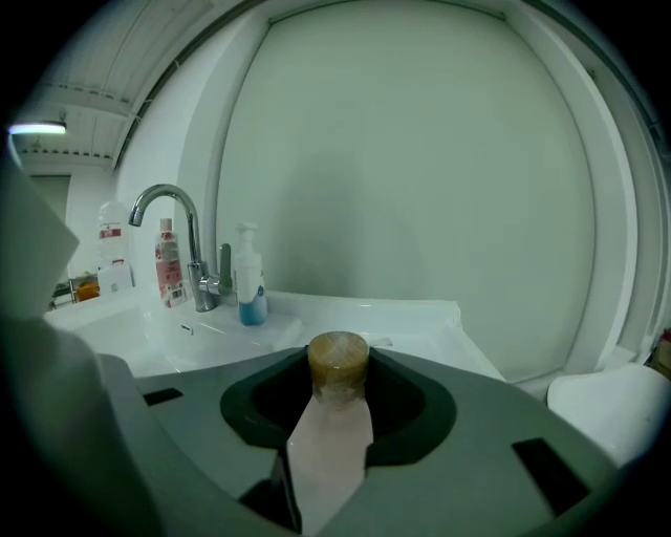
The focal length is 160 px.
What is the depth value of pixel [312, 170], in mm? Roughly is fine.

About 403 mm

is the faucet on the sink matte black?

No, the faucet is shiny chrome.

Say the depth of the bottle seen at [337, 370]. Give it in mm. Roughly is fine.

About 78 mm

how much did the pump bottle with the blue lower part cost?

Can't tell its price from a photo.

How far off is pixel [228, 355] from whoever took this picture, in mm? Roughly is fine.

About 198 mm

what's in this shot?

A gripper's view of a white sink with a curved chrome faucet, a few bottles around it, and a pale blank panel behind.

